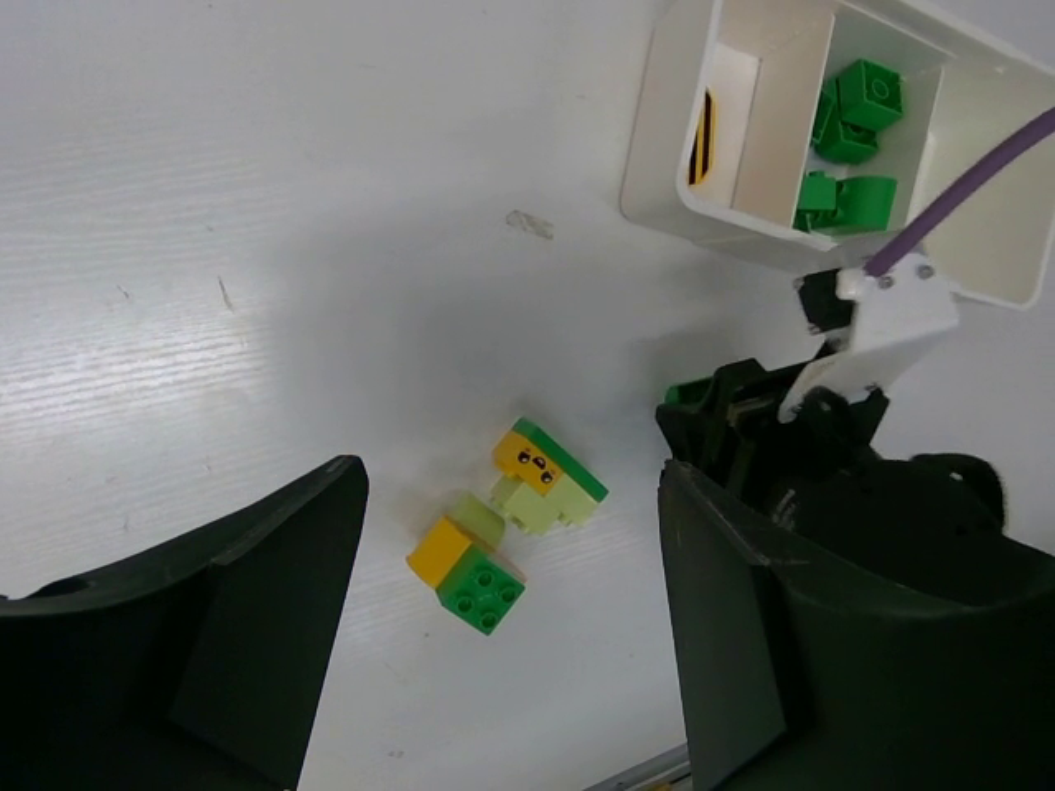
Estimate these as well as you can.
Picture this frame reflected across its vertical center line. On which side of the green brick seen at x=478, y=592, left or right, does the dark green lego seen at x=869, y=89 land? left
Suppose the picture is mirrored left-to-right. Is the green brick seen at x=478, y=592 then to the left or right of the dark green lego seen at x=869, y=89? right
